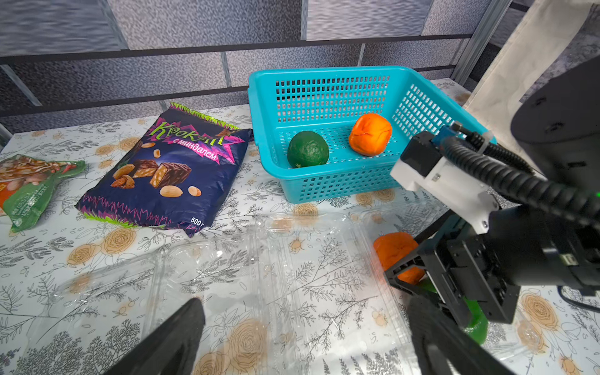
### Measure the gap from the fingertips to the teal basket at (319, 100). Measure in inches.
Approximately 15.9 inches.

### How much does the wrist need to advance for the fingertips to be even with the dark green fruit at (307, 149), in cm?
I'd say 25.1 centimeters.

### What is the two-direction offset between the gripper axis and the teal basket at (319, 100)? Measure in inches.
The gripper should go 1.4 inches to the right and 1.5 inches up.

